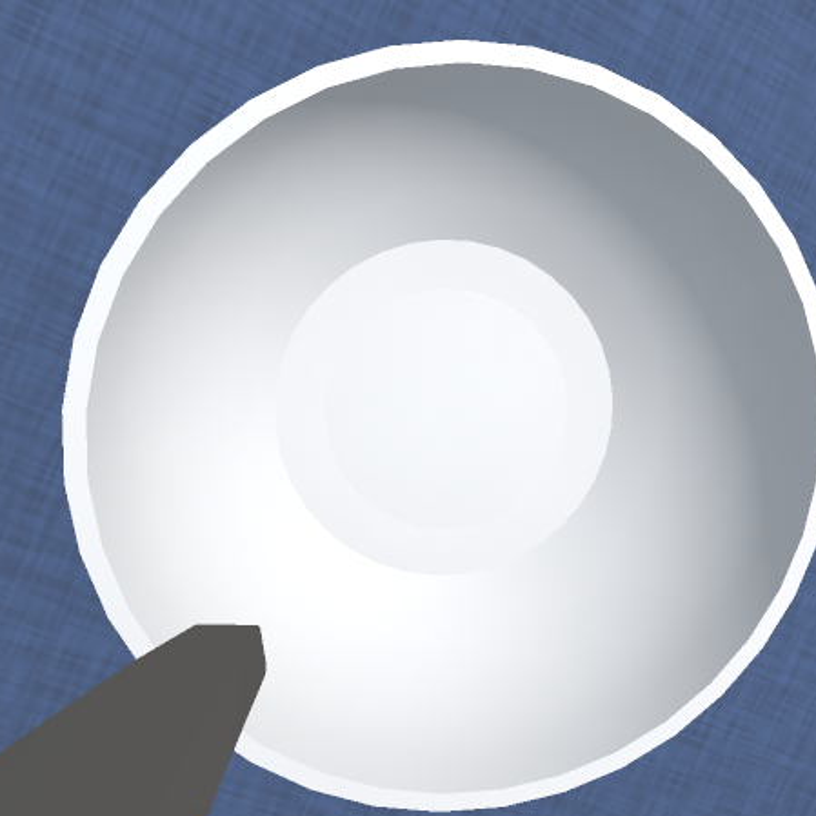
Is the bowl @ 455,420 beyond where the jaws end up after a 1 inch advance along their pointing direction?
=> Yes
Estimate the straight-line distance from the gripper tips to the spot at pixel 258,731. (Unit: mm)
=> Roughly 68 millimeters.
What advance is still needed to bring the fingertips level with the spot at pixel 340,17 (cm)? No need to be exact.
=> Approximately 10 centimeters.
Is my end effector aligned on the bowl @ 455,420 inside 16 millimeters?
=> No
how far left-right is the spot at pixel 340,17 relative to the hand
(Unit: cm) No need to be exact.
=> About 5 centimeters to the left.
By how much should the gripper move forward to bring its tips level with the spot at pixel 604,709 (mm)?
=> 46 millimeters more.
